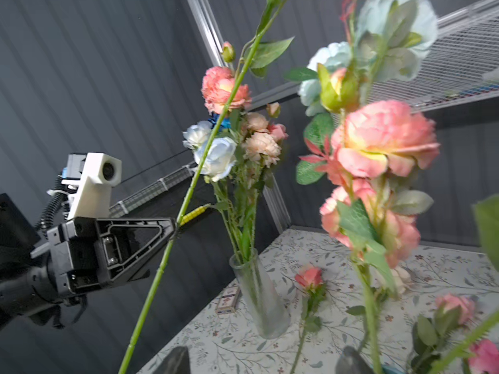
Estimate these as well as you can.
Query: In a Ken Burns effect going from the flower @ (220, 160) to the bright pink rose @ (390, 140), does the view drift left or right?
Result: right
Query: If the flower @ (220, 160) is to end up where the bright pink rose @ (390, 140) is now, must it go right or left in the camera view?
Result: right
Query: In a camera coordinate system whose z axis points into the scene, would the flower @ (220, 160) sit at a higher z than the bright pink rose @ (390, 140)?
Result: yes
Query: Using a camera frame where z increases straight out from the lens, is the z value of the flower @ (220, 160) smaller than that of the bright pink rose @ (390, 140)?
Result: no
